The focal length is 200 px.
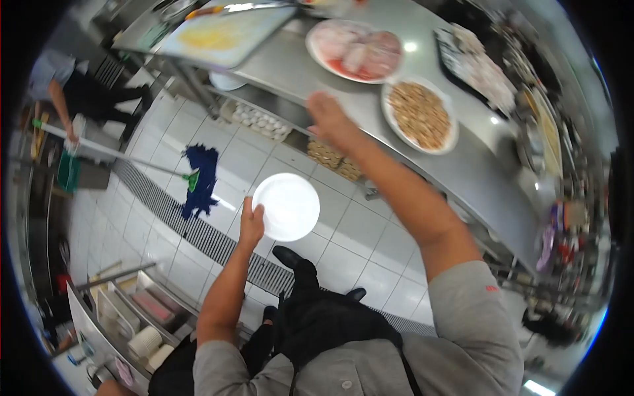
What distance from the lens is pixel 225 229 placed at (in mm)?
1220

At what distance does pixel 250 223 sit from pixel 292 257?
30.60 inches

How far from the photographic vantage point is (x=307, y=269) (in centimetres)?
115.1

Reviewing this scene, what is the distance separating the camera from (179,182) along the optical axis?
1193mm

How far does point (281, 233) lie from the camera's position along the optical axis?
0.537 metres

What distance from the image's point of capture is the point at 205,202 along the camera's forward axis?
1.204 m

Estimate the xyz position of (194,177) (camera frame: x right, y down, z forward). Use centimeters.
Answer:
(-82.5, -14.4, 119.0)

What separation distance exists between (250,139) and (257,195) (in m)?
0.891

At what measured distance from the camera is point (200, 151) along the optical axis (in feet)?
4.038

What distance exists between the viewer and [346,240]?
129.3 cm

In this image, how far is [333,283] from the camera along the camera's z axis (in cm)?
126.0

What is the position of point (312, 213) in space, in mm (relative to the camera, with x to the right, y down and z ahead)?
(-12, 42, 561)

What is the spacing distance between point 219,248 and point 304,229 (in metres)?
0.931

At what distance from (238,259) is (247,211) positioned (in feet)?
0.426

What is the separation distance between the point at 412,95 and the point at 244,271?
0.622 m

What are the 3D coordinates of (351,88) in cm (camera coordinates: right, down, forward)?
(8.7, -27.9, 45.6)

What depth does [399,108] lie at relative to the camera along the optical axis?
1.411 ft
